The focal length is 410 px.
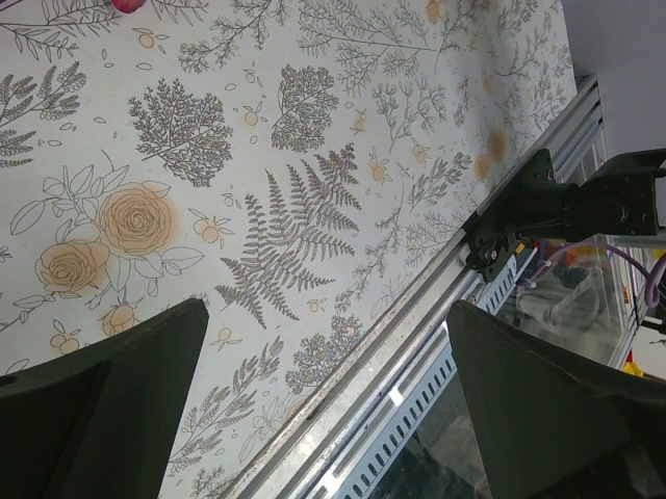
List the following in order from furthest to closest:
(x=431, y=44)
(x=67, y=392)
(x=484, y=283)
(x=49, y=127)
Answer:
1. (x=484, y=283)
2. (x=431, y=44)
3. (x=49, y=127)
4. (x=67, y=392)

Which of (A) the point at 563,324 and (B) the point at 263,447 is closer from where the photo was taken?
(B) the point at 263,447

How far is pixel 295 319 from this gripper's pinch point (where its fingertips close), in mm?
158

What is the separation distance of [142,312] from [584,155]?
25.57 inches

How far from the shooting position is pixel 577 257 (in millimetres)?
639

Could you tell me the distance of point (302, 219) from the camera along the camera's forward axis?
0.298 m

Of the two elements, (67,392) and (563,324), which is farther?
(563,324)

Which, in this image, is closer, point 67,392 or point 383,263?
point 67,392

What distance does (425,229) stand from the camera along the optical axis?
15.31 inches

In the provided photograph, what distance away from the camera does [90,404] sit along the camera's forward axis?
7.8cm

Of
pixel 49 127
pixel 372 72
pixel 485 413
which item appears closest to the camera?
pixel 485 413

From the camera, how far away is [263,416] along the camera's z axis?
292 millimetres

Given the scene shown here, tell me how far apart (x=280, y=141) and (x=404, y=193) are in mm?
134

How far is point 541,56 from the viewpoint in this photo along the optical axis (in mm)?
508

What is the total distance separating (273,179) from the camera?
28.0 centimetres

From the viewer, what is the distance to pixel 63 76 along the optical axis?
0.200 metres

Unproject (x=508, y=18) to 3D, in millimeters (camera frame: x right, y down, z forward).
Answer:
(195, -268, 451)

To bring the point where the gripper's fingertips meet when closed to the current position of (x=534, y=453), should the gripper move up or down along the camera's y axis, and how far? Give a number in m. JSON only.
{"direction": "down", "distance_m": 0.025}

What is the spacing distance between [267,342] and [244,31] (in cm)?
20.9

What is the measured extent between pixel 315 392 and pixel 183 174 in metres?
0.192

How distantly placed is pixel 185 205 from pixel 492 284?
1.197 feet

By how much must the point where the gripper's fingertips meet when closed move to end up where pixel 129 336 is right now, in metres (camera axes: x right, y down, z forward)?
(-0.049, 0.002, -0.047)

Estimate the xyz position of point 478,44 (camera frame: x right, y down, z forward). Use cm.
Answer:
(14.9, -22.1, 41.9)

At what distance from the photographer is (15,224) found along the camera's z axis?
0.193 m

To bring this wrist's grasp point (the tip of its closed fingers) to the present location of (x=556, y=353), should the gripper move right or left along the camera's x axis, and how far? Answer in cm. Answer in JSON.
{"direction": "right", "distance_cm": 5.5}

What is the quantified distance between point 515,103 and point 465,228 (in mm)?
175

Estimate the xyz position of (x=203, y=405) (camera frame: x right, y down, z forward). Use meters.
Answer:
(-0.086, 0.098, 0.262)
